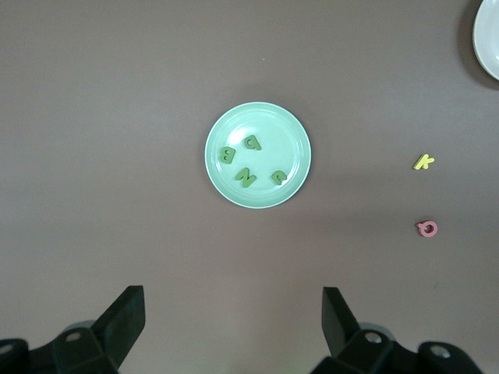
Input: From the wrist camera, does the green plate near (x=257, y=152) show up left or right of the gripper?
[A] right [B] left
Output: [A] right
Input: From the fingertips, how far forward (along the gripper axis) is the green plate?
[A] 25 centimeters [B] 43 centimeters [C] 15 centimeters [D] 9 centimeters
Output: [B] 43 centimeters
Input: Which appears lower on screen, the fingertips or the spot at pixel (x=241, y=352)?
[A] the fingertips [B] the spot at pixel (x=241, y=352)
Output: [B] the spot at pixel (x=241, y=352)
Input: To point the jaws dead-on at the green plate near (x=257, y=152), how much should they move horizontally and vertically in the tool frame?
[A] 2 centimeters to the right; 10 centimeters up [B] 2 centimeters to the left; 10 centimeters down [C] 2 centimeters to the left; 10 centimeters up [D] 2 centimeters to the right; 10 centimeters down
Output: [A] 2 centimeters to the right; 10 centimeters up
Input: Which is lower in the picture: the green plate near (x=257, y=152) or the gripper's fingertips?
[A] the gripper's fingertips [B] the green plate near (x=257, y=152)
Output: [A] the gripper's fingertips
